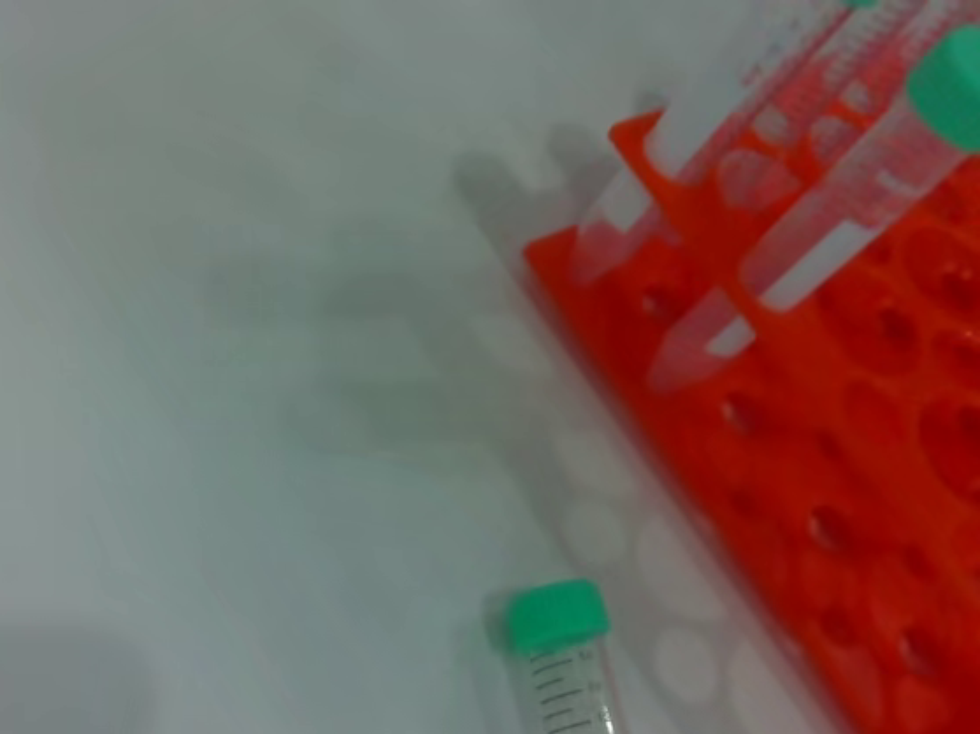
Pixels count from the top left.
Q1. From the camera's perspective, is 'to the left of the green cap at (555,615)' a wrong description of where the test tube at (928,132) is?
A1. yes

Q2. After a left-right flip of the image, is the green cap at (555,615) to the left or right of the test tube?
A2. right

